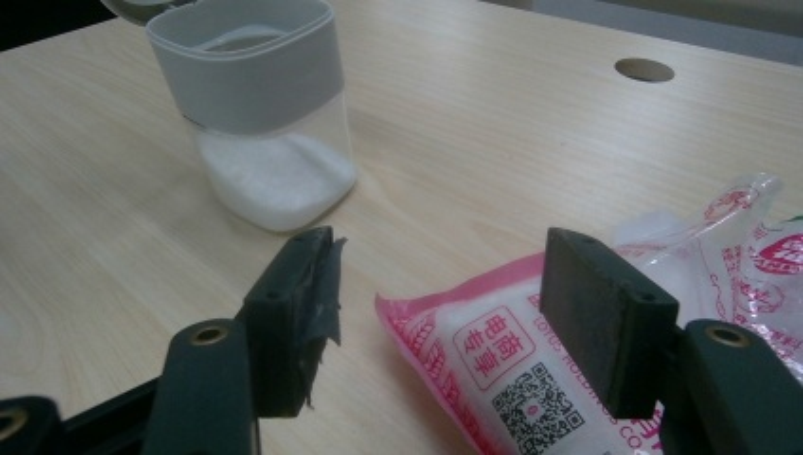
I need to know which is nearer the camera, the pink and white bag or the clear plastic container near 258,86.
The pink and white bag
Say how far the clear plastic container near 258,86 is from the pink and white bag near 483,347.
14 centimeters
